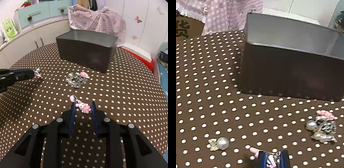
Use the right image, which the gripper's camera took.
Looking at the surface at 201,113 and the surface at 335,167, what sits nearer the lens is the surface at 335,167.
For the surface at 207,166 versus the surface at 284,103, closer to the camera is the surface at 207,166.
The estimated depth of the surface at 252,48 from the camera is eighteen centimetres.
